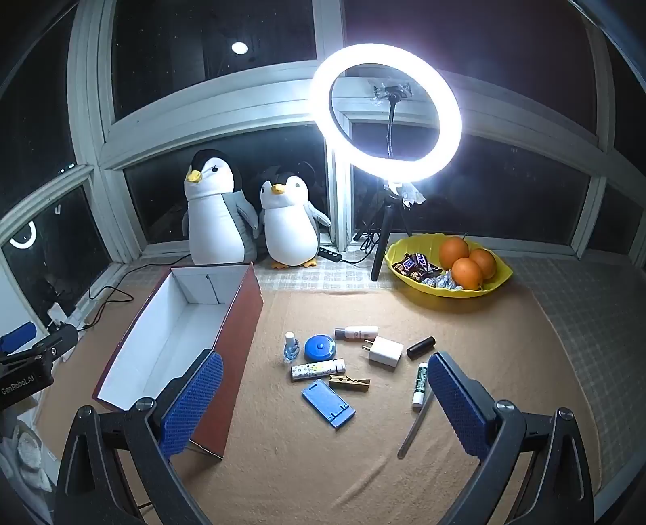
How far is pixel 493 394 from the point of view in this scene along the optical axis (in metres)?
0.293

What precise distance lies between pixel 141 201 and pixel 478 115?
0.974m

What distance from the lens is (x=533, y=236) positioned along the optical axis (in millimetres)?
587

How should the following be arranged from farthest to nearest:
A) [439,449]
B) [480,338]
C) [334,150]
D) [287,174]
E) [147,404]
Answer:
1. [287,174]
2. [334,150]
3. [480,338]
4. [439,449]
5. [147,404]

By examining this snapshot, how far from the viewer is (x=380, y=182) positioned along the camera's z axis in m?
0.534

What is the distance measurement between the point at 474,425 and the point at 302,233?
49.8 centimetres

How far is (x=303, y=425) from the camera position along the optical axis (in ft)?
0.974

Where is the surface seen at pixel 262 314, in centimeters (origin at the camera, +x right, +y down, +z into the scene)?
(-11.8, 6.6, 46.6)

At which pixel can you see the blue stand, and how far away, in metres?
(328, 404), 0.317 metres

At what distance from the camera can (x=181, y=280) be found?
45.5 centimetres

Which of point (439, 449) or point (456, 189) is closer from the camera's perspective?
point (439, 449)

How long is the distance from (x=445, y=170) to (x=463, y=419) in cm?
60.7

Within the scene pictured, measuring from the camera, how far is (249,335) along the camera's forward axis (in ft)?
1.338

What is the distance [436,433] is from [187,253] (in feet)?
2.478

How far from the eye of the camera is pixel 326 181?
0.551m

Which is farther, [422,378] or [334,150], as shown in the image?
[334,150]

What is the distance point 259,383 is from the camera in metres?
0.350

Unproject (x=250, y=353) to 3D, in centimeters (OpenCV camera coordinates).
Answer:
(-12.4, 12.4, 39.6)
